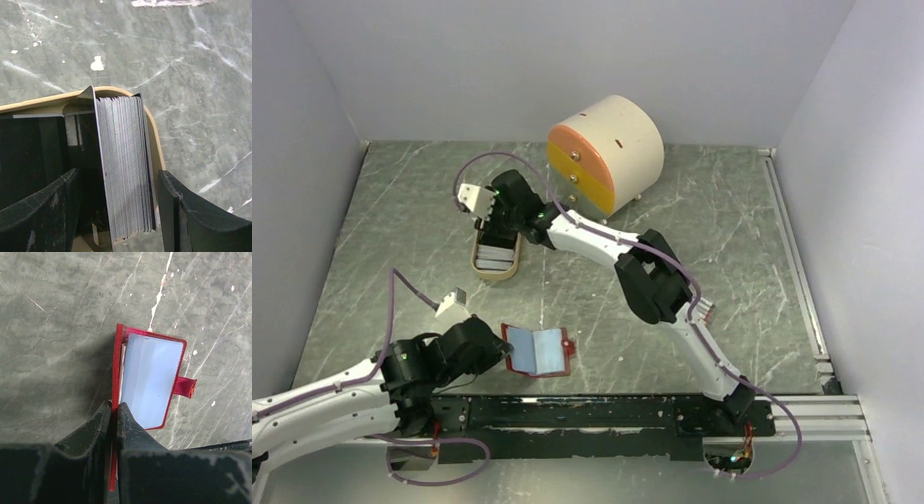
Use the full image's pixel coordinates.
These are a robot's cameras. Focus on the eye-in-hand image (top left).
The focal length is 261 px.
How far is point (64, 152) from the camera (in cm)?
17.8
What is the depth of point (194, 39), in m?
0.259
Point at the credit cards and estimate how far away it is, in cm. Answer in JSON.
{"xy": [125, 162], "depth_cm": 15.5}
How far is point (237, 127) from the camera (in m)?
0.290
